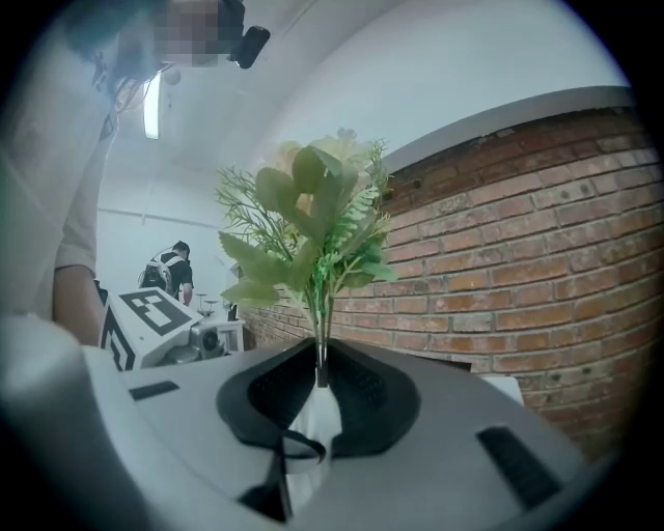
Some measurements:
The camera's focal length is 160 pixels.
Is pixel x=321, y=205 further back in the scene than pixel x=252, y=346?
No
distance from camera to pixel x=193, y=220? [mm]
1941
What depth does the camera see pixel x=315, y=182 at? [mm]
100
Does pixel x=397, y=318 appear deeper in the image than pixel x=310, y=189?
Yes
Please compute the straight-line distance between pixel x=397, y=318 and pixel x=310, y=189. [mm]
519
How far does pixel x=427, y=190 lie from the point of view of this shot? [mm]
439
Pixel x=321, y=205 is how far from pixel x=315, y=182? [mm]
17
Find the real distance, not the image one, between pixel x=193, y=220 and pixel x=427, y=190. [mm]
2842
